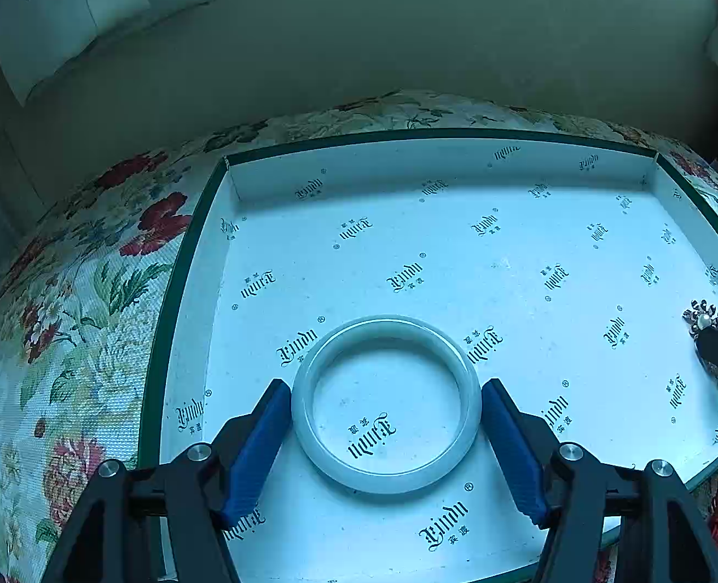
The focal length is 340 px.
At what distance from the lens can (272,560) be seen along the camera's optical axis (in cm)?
8.8

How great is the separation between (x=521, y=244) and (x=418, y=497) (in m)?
0.137

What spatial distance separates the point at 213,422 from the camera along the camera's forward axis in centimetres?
12.2

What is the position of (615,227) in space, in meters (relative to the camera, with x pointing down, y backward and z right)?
(-0.044, -0.173, 0.168)

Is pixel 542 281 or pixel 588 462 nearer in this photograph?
pixel 588 462

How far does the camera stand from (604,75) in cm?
32.2

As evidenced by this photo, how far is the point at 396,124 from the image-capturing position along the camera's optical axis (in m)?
0.266

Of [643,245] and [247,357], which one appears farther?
[643,245]

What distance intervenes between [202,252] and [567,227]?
20.4cm

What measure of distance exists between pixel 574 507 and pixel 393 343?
0.094m

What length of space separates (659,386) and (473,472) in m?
0.105

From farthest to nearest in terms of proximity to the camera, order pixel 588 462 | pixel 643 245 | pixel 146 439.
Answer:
pixel 643 245, pixel 146 439, pixel 588 462

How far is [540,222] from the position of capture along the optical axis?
17.8cm

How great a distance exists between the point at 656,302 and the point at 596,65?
42.1 centimetres

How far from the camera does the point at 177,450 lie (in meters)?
0.101

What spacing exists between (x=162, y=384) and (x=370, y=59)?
382 mm

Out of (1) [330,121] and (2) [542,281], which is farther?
(1) [330,121]

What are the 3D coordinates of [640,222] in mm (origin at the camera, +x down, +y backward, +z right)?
(-52, -175, 200)

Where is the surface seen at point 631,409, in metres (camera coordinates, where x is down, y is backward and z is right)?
(0.052, -0.105, 0.119)

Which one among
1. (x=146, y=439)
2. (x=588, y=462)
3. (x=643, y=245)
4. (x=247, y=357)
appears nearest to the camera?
(x=588, y=462)

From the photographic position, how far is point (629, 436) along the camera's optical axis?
0.323 ft

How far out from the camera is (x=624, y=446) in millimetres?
96

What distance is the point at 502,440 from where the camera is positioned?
9.0 cm
